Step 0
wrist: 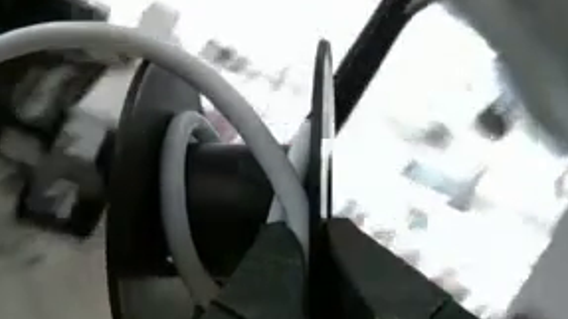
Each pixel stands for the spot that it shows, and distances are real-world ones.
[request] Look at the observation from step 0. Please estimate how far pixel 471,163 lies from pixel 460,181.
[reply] 5 inches
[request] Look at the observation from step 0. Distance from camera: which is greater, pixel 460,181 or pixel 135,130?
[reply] pixel 460,181
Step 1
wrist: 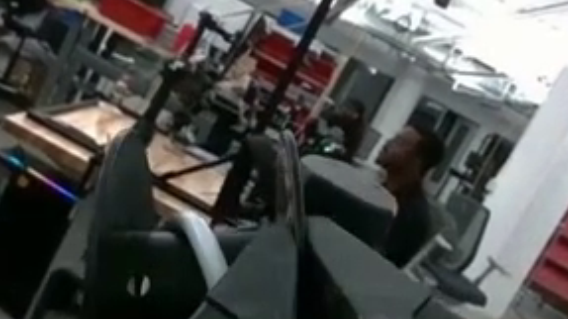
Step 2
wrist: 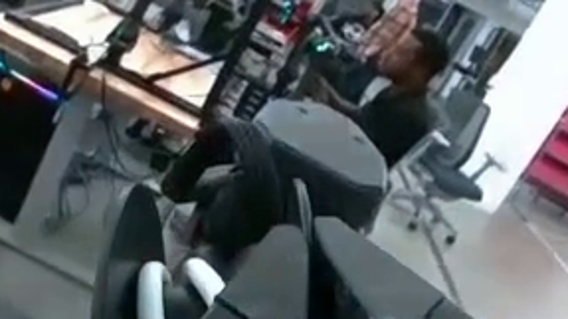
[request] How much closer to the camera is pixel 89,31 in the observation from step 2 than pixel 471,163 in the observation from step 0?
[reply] 61 inches
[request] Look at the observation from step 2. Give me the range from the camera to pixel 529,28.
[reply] 199 inches
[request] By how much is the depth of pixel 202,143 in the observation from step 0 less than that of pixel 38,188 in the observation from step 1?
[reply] 93 inches
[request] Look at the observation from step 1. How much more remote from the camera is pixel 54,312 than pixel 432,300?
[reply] 8 inches
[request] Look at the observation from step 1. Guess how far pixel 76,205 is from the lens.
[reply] 95 inches
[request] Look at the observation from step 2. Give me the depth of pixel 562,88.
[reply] 201 inches
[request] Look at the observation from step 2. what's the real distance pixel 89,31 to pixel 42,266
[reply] 36 inches
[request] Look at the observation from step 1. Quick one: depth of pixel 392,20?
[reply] 218 inches
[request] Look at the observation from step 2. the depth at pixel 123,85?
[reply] 82 inches
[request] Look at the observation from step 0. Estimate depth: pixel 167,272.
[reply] 5 inches
